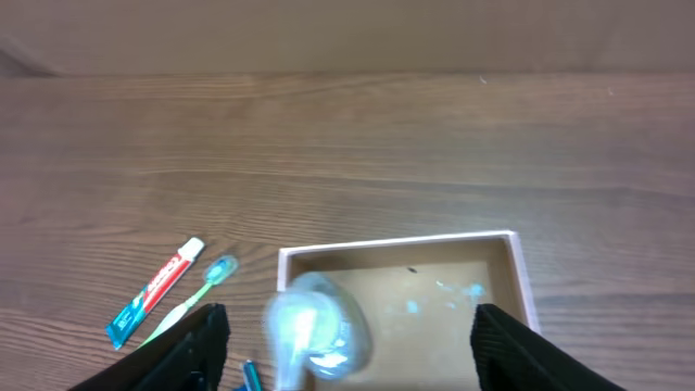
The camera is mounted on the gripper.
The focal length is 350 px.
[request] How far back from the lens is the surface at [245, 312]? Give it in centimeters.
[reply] About 38.6 centimeters.
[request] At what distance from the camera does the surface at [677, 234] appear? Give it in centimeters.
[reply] About 33.5 centimeters.
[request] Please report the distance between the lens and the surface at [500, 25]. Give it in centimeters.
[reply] About 38.1 centimeters.
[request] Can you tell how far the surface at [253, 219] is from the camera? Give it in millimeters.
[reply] About 429 millimeters.
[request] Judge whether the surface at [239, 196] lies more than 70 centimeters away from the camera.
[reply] Nope.
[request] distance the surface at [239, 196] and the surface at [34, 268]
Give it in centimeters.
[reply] About 29.6 centimeters.
